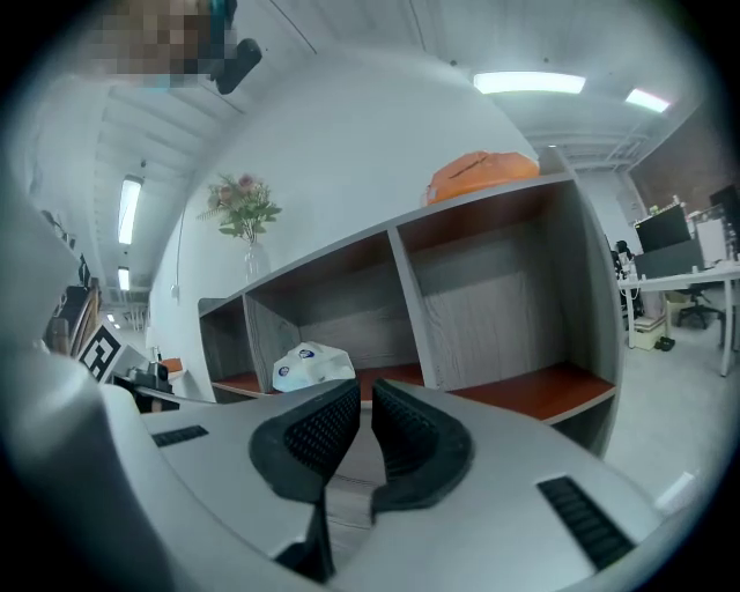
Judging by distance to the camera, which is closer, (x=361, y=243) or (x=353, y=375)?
(x=361, y=243)

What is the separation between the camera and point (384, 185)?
33.7 centimetres

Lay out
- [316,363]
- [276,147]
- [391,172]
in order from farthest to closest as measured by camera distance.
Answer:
[276,147] > [391,172] > [316,363]

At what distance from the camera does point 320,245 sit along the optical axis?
38.9 cm

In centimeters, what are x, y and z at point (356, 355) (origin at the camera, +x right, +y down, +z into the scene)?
(-2.8, 13.1, 35.8)

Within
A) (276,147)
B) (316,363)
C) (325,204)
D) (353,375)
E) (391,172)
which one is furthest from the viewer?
(276,147)

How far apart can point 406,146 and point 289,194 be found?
0.34 meters

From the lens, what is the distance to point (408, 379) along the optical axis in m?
0.25

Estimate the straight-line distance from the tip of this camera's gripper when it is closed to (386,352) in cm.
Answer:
23.9

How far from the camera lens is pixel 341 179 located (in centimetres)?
37.6

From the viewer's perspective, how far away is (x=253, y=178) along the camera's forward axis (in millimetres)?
323

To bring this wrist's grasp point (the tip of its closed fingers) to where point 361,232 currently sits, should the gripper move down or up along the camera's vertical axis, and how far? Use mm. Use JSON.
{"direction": "up", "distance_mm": 131}

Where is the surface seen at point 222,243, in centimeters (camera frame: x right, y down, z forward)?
(-61.6, -21.0, 58.8)

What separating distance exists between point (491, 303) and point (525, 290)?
66mm

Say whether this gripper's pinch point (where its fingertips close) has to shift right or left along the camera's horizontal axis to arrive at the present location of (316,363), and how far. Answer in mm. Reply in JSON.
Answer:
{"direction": "left", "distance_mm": 76}

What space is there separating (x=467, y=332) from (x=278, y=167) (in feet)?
2.35

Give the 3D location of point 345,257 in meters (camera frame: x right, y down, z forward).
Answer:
(-0.039, -0.057, 0.268)

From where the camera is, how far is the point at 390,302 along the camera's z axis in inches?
13.17

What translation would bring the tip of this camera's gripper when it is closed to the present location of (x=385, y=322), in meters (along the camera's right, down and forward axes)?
(0.037, 0.002, 0.230)

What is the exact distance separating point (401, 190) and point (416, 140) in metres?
0.14

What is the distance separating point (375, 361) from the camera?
34.2 centimetres

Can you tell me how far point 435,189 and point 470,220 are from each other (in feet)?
0.21

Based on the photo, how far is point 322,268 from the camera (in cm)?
29.3

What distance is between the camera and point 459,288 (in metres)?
0.29

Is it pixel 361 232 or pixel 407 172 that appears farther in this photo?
pixel 407 172

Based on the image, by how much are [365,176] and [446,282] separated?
29.3cm
